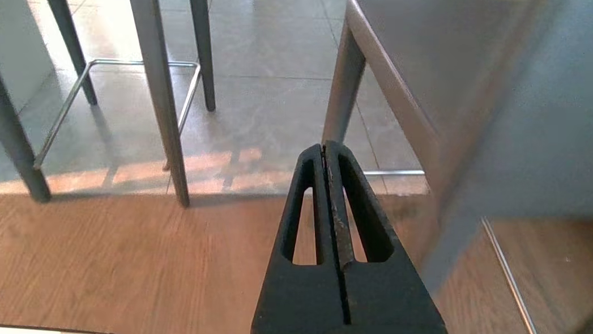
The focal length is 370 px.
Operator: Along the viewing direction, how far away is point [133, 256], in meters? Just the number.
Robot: 0.830
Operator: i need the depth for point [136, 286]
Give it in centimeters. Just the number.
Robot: 78.0
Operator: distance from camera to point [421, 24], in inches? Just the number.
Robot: 18.7
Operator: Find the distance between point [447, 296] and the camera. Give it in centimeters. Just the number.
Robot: 82.7
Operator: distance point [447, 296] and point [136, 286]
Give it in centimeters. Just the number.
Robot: 69.3
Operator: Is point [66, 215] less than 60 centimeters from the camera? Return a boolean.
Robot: false
